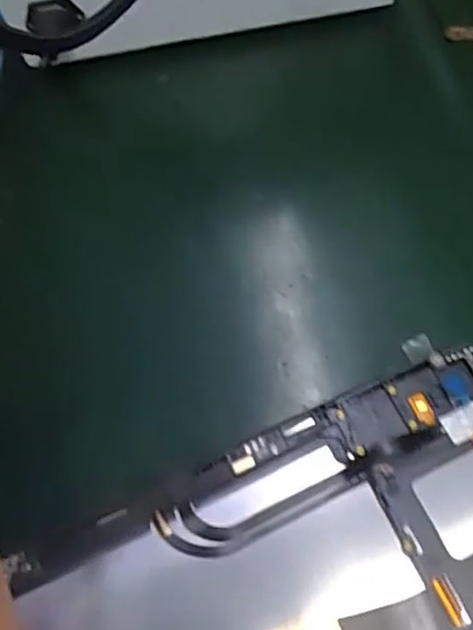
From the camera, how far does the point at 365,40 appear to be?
50.8cm

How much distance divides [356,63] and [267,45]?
76 mm

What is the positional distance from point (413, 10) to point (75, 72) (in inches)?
11.27

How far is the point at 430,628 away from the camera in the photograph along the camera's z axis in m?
0.20

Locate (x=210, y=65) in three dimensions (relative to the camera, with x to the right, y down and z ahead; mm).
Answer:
(-20, -207, 514)

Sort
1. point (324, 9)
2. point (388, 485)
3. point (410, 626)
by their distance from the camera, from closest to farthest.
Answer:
1. point (410, 626)
2. point (388, 485)
3. point (324, 9)

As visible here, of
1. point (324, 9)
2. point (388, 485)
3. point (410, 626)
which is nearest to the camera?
point (410, 626)

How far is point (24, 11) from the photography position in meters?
0.48

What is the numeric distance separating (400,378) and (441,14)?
0.41 m

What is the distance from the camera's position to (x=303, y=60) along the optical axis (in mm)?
509

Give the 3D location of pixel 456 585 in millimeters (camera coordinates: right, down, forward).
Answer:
(69, 84, 198)

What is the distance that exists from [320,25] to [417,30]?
0.270 ft

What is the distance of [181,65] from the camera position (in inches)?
20.19

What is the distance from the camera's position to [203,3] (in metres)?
0.48

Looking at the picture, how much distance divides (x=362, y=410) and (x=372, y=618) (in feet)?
0.22

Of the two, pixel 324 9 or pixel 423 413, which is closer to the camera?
pixel 423 413

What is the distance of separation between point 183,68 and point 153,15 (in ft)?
0.15

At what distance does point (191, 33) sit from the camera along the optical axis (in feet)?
1.67

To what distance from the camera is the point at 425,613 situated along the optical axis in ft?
0.64

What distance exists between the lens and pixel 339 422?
0.23 m

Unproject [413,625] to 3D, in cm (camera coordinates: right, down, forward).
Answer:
(5.5, 9.4, 19.6)

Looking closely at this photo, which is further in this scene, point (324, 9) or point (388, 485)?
point (324, 9)

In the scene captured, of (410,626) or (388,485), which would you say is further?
(388,485)
